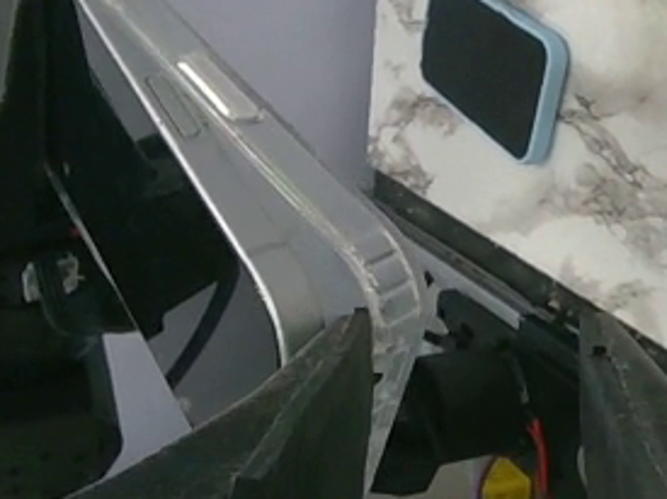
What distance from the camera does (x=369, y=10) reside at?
754 mm

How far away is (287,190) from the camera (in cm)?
15.6

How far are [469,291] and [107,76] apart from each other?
437 mm

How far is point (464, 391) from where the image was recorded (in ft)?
1.69

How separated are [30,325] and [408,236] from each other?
0.39 meters

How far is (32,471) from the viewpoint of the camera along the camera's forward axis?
39.6cm

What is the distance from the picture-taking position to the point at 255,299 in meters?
0.15

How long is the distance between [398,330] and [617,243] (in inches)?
13.19

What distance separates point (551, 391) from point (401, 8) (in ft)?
1.00

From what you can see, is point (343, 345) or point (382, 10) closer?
point (343, 345)

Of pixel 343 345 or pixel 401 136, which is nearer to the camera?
pixel 343 345

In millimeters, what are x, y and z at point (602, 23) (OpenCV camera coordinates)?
(133, -113, 455)

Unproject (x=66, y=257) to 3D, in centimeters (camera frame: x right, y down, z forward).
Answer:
(-7.8, 0.2, 30.3)

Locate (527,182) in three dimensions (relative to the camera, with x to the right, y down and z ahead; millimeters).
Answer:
(111, -38, 535)

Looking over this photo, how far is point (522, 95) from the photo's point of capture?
1.675ft

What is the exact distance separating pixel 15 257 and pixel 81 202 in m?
0.05

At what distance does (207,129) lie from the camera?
16.3 centimetres

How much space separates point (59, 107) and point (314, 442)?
5.63 inches

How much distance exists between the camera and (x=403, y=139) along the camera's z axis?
687 mm

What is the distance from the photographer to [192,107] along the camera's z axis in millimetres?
165
